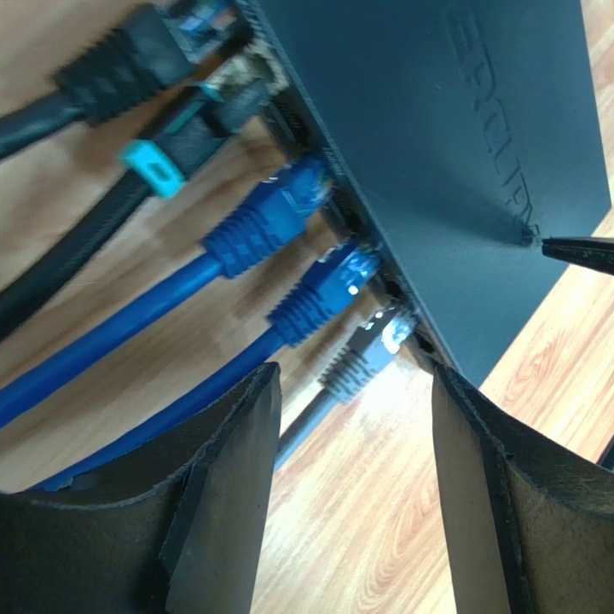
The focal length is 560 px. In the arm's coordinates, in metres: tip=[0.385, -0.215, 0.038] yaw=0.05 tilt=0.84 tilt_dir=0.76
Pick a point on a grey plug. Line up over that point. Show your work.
Grey plug: at (366, 361)
Where the gripper would land: (296, 349)
Offset right in the image ~ 0.014 m
Offset up in the image ~ -0.003 m
Image right, in the arm's axes = (cos(yaw), sin(yaw)) = (cos(0.05), sin(0.05)) = (0.999, 0.050)
Image up, in the arm's axes = (-sin(yaw), cos(yaw)) = (-0.050, 0.999)
Move = offset right * image right + offset up * image up = 0.014 * (0.999, 0.050) + (-0.003) * (-0.050, 0.999) = (0.014, -0.002) m
Target = tip + move = (0.385, -0.215) + (0.014, -0.002) = (0.399, -0.217) m
Length of the move = sqrt(0.014**2 + (-0.002)**2) = 0.014 m
Lined up already (within 0.02 m)? 0.014 < 0.02, so yes
